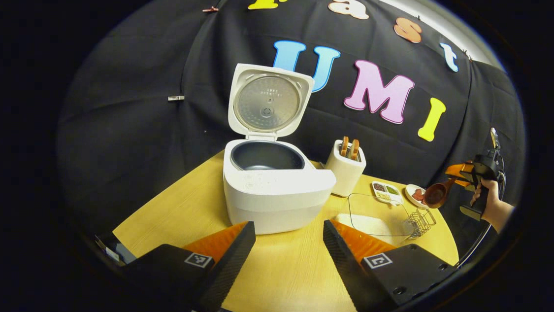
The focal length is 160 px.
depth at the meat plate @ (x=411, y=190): 57.9 centimeters
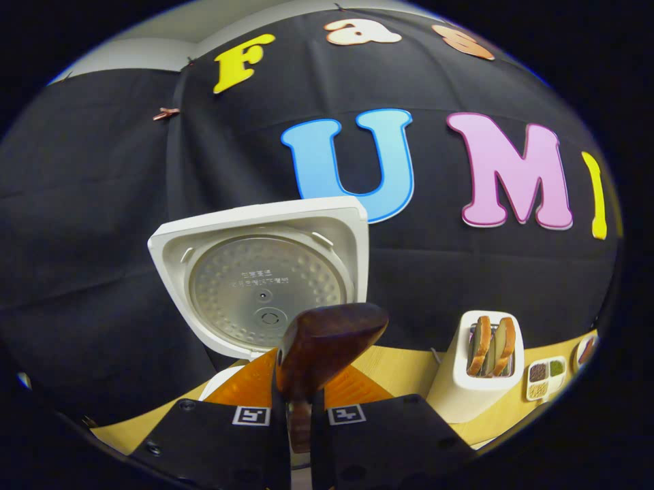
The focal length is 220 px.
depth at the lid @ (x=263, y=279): 22.9 centimeters
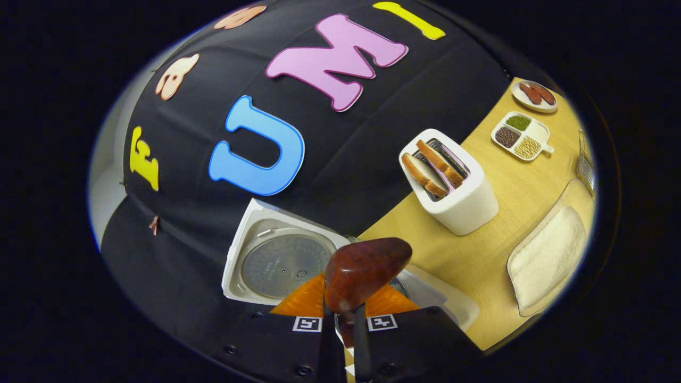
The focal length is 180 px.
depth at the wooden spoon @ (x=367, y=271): 6.8 centimeters
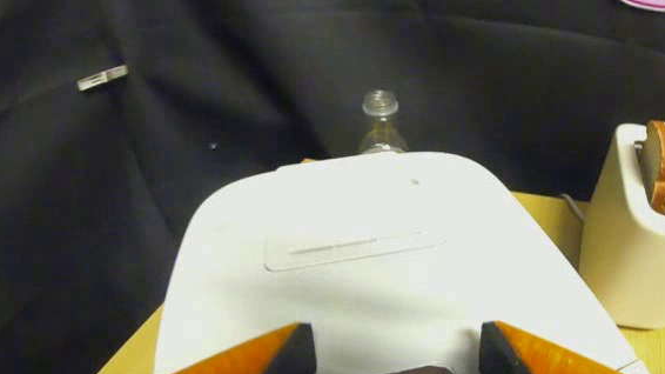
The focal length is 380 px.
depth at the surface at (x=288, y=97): 61.1 centimeters
